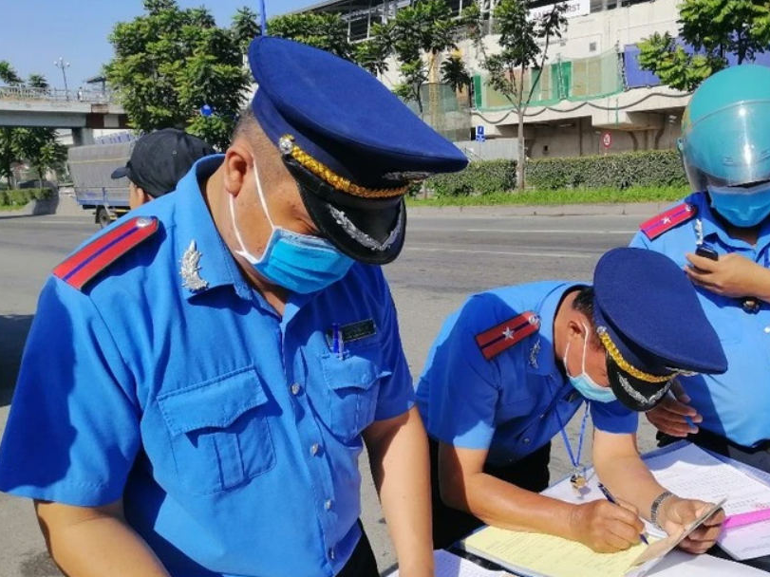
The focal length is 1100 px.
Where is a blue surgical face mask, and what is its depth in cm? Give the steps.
Position in the image: (293, 255)
Endpoints: (230, 217), (336, 281)
Size in pixels = √((336 − 230)² + (281 − 217)²) = 124 px
True size ≈ 15.1 cm
Depth = focal length × true size / size in pixels = 1100 × 15.1 / 124 = 134.0 cm
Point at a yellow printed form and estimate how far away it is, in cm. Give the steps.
Position in the image: (556, 560)
Endpoints: (465, 541), (626, 572)
Size in pixels = √((626 − 465)² + (572 − 541)²) = 164 px
True size ≈ 23.5 cm
Depth = focal length × true size / size in pixels = 1100 × 23.5 / 164 = 157.6 cm
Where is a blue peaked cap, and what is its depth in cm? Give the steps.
Position in the image: (345, 143)
Endpoints: (266, 37), (404, 229)
Size in pixels = √((404 − 266)² + (229 − 37)²) = 236 px
True size ≈ 27.8 cm
Depth = focal length × true size / size in pixels = 1100 × 27.8 / 236 = 129.6 cm
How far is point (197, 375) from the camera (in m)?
1.311
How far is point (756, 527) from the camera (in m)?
1.659
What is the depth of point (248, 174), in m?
1.327
